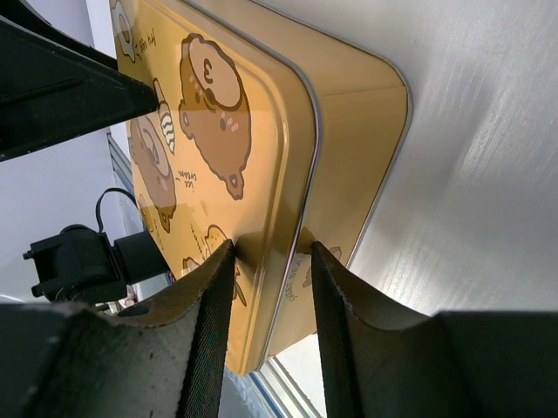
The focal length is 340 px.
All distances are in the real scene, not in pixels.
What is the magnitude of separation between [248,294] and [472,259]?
0.09 metres

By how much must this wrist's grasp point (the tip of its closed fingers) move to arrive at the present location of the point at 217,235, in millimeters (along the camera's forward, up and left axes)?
(10, 5, 26)

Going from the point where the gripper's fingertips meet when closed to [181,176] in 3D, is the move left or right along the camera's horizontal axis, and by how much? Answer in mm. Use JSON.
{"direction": "left", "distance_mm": 49}

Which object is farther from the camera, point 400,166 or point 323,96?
point 400,166

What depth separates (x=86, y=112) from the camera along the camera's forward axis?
0.17 metres

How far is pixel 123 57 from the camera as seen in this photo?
21.0 centimetres

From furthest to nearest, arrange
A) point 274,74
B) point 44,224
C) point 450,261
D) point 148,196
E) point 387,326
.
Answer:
1. point 44,224
2. point 148,196
3. point 450,261
4. point 274,74
5. point 387,326

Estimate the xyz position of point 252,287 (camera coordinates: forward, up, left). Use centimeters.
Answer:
(14.0, -3.2, 1.1)

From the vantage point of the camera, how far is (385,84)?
0.395ft

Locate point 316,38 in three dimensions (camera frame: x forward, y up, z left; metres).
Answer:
(0.140, 0.070, -0.015)

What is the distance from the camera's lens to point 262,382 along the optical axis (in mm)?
327

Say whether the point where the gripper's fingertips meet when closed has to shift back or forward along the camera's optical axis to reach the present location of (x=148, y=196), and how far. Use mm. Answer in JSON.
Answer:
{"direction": "forward", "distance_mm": 104}

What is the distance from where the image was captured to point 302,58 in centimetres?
11.5

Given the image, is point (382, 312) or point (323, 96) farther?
point (323, 96)

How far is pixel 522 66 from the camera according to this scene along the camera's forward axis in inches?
3.77

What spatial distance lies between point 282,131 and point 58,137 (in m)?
0.13

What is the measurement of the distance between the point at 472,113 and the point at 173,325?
0.356 feet

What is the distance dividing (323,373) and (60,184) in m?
0.69

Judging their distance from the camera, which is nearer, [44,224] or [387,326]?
[387,326]

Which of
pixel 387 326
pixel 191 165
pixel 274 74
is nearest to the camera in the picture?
pixel 387 326

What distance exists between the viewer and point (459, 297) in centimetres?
13.1

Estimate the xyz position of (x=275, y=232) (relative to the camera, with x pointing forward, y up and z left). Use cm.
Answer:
(12.1, -0.9, 0.2)

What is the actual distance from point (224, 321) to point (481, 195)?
0.10 metres

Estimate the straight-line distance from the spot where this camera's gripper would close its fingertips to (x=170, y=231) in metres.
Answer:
0.10

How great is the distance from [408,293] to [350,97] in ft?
0.30

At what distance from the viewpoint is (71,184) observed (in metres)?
0.66

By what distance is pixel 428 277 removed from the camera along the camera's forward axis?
0.14 meters
